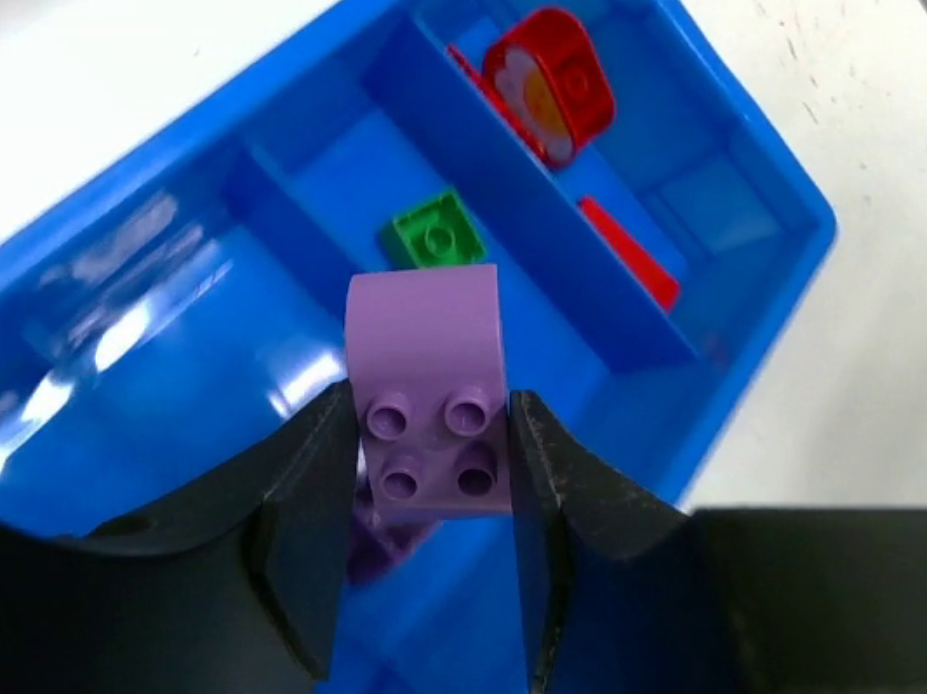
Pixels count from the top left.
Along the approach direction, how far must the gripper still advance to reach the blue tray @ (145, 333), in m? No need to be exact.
~0.07 m
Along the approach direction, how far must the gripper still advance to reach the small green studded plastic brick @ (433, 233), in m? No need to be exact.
~0.12 m
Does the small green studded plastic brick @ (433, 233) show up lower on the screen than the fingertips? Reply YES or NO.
NO
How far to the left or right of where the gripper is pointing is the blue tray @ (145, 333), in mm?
left: 107 mm
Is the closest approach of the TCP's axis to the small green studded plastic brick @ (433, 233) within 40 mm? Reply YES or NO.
NO
